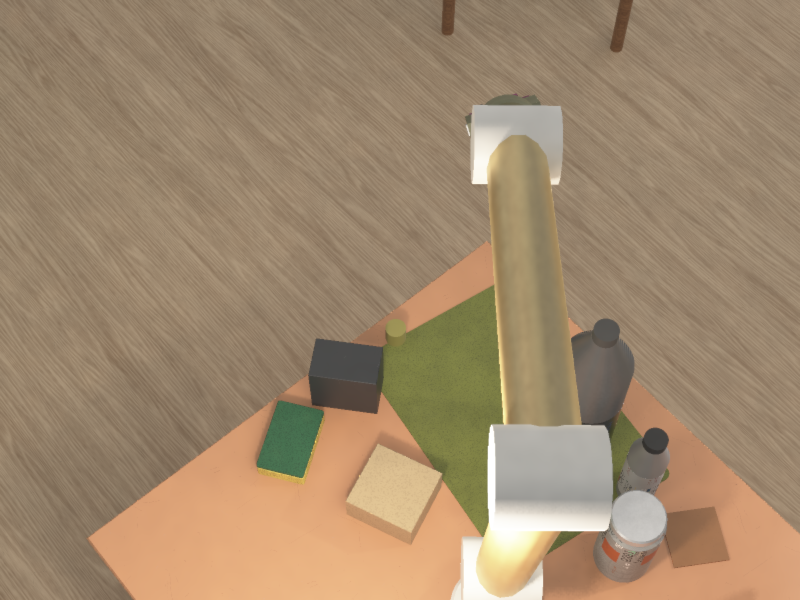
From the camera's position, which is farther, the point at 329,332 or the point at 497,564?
the point at 329,332

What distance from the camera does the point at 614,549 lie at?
60.94 inches

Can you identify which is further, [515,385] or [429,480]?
[429,480]

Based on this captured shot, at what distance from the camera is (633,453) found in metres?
1.588

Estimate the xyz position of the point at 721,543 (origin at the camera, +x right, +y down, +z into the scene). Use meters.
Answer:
(0.413, 0.313, 1.654)

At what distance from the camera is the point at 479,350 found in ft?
5.896

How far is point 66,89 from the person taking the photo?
2822mm

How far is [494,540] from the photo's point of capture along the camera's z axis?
1.190 meters

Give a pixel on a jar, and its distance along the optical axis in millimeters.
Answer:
(630,536), 1512 millimeters

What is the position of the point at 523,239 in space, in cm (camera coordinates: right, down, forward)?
(11.1, -5.5, 116.3)

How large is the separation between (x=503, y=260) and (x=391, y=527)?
1.916 feet

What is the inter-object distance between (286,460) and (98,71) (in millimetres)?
1462

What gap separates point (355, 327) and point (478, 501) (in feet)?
2.897

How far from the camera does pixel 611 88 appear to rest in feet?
9.271

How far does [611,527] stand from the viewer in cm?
152.9

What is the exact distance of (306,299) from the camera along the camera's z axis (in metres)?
2.552

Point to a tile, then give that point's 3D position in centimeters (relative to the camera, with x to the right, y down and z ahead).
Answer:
[695, 537], at (38.0, 30.6, 165.8)

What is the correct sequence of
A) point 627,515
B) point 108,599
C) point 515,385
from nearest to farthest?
point 515,385, point 627,515, point 108,599

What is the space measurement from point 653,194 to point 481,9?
24.33 inches
